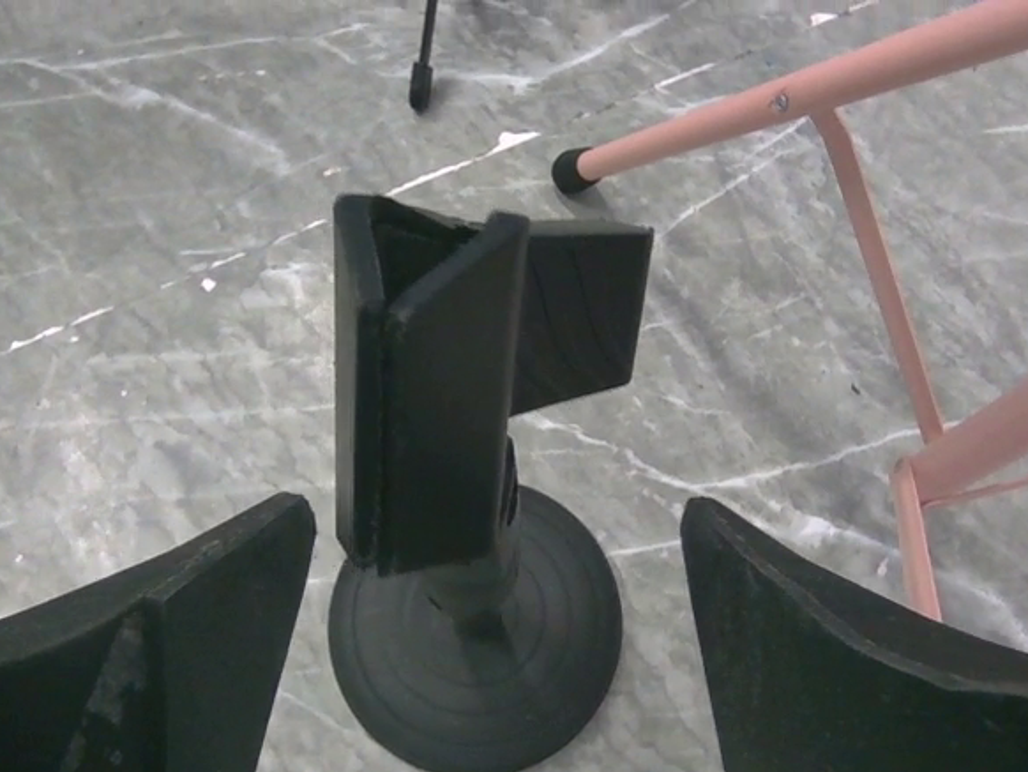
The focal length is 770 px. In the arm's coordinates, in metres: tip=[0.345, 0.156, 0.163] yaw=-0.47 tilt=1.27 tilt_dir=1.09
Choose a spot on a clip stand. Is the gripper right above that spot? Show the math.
Clip stand: at (421, 511)
Spot straight below the gripper: (491, 516)
Offset right in the picture ≈ -0.007 m
Offset up in the picture ≈ -0.020 m
Picture right, in the arm's axes = (cos(yaw), sin(yaw)) = (cos(-0.47), sin(-0.47)) = (0.892, -0.453)
Picture up, in the arm's axes = (-sin(yaw), cos(yaw)) = (0.453, 0.892)
Move = offset right × picture right + offset up × picture up = -0.007 × (0.892, -0.453) + (-0.020) × (0.453, 0.892) = (-0.015, -0.015) m
New position = tip + move = (0.345, 0.156) + (-0.015, -0.015) = (0.330, 0.141) m
Distance to move = √((-0.015)² + (-0.015)²) = 0.021 m
Lined up (within 0.02 m)? 0.021 ≥ 0.02, so no
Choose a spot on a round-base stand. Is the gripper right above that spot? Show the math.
Round-base stand: at (472, 696)
Spot straight below the gripper: (491, 516)
Offset right in the picture ≈ -0.007 m
Offset up in the picture ≈ -0.025 m
Picture right, in the arm's axes = (cos(yaw), sin(yaw)) = (cos(-0.47), sin(-0.47)) = (0.892, -0.453)
Picture up, in the arm's axes = (-sin(yaw), cos(yaw)) = (0.453, 0.892)
Move = offset right × picture right + offset up × picture up = -0.007 × (0.892, -0.453) + (-0.025) × (0.453, 0.892) = (-0.018, -0.019) m
New position = tip + move = (0.345, 0.156) + (-0.018, -0.019) = (0.327, 0.137) m
Distance to move = √((-0.018)² + (-0.019)²) = 0.026 m
Lined up (within 0.02 m)? 0.026 ≥ 0.02, so no
